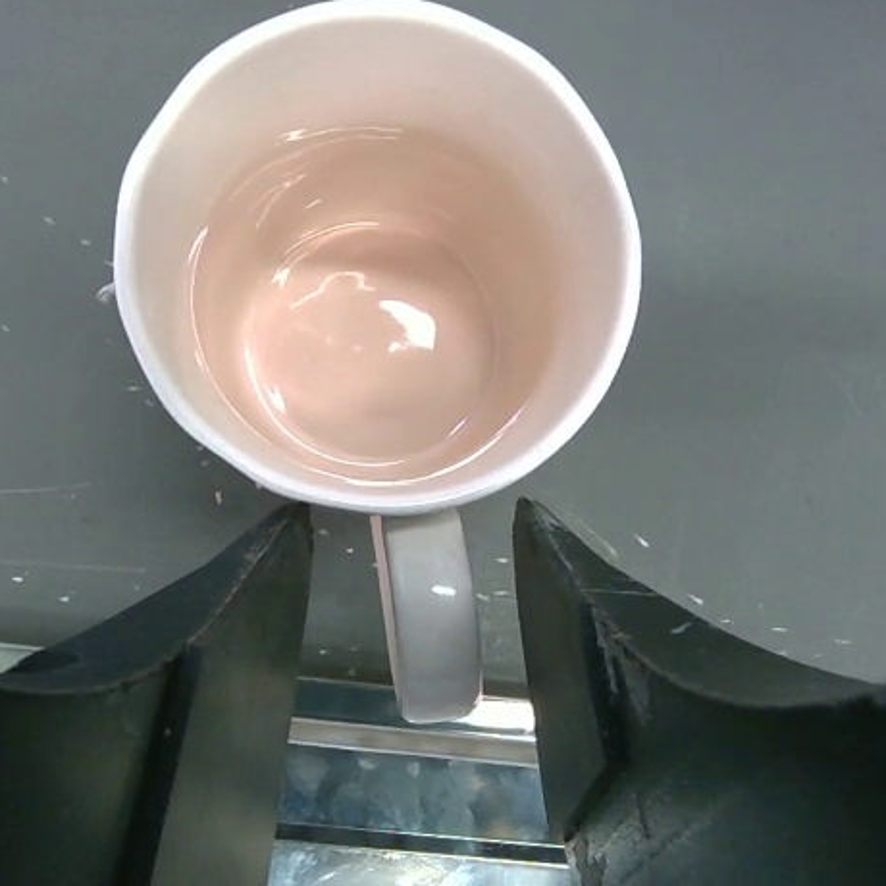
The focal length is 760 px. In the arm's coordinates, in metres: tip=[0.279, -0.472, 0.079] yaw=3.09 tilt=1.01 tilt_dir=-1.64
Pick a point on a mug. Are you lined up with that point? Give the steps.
Mug: pixel (376, 328)
Where the gripper would land if it went straight down: (409, 521)
Offset right in the image ≈ -0.008 m
Offset up in the image ≈ 0.052 m
Image right, in the arm's axes = (cos(yaw), sin(yaw)) = (cos(3.09), sin(3.09)) = (-0.999, 0.052)
Image up, in the arm's axes = (-sin(yaw), cos(yaw)) = (-0.052, -0.999)
Move = offset right × image right + offset up × image up = -0.008 × (-0.999, 0.052) + 0.052 × (-0.052, -0.999) = (0.005, -0.052) m
Target = tip + move = (0.279, -0.472) + (0.005, -0.052) = (0.284, -0.524) m
Length of the move = √(0.005² + (-0.052)²) = 0.052 m
Lined up (within 0.02 m)? 0.052 ≥ 0.02, so no
